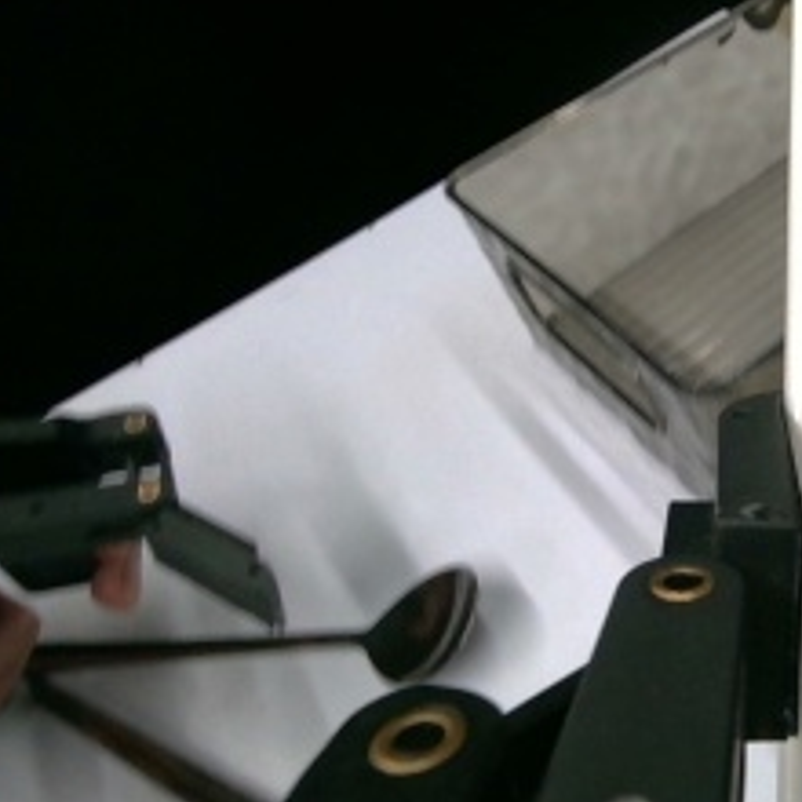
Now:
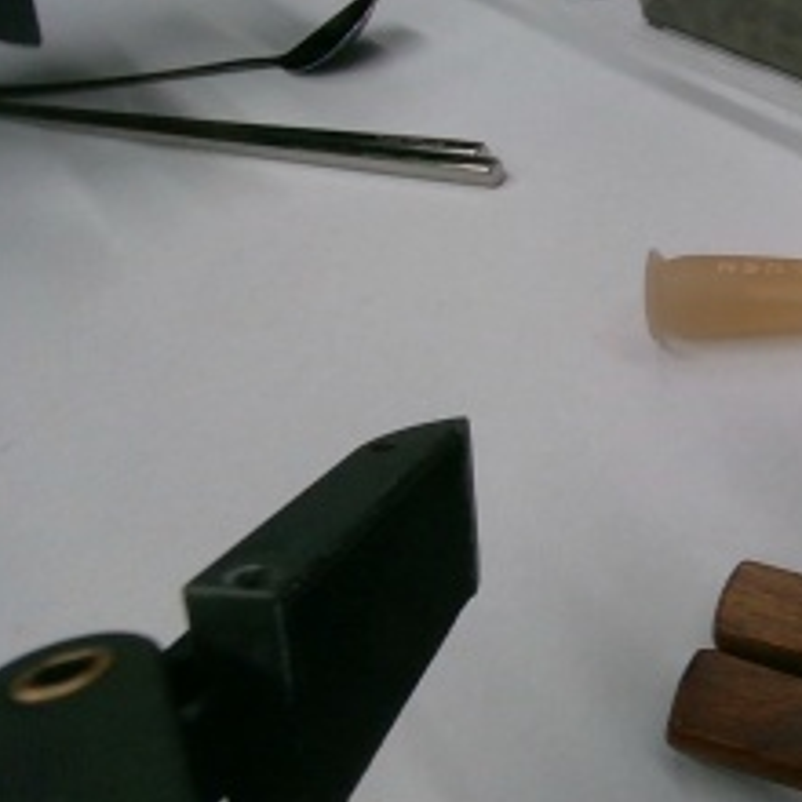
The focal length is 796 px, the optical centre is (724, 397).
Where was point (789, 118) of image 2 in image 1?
out of view
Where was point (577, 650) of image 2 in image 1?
out of view
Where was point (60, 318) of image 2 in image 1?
out of view
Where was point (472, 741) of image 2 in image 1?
out of view
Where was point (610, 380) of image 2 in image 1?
out of view
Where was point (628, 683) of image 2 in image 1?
out of view
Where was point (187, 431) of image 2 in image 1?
out of view
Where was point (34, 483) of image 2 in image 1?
out of view
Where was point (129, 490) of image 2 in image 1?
out of view
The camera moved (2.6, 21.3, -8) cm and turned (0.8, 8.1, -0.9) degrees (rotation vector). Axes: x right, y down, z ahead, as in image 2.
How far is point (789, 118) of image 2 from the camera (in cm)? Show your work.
Match in image 1: out of view, so can't triangulate
Depth ≈ 24.4 cm
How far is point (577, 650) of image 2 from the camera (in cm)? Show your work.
Match in image 1: out of view, so can't triangulate
Depth ≈ 14.0 cm
